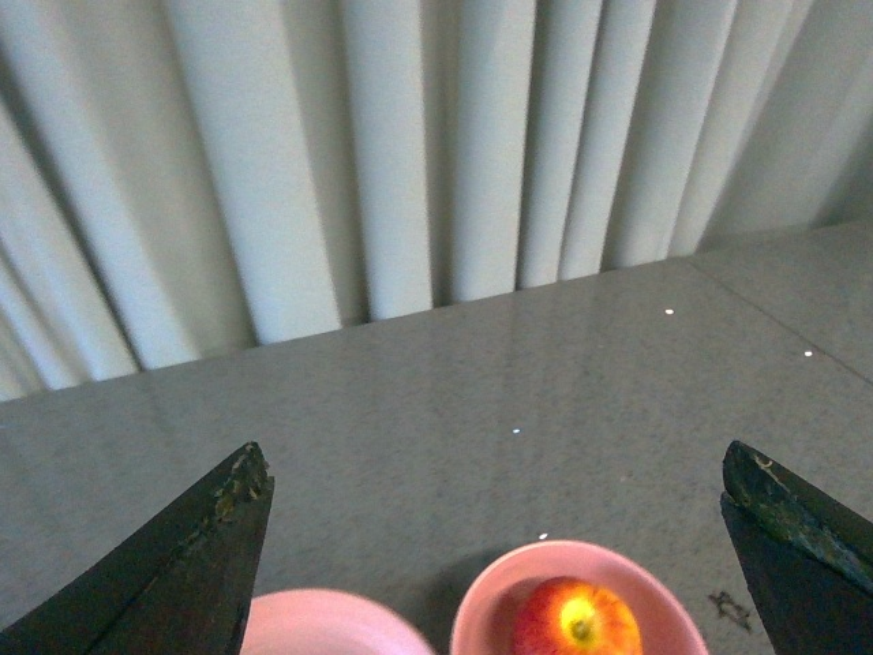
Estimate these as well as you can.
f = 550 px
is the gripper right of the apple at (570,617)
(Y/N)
N
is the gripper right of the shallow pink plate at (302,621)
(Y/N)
Y
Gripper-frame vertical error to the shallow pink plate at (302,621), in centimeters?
down by 24.8 cm
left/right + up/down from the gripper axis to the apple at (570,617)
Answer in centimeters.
right by 6.3 cm, down by 20.6 cm
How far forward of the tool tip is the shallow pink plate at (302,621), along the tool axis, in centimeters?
12.2 cm
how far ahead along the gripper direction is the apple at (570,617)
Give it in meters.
0.097 m
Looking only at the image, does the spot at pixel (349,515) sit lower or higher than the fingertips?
lower
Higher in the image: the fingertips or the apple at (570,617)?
the fingertips
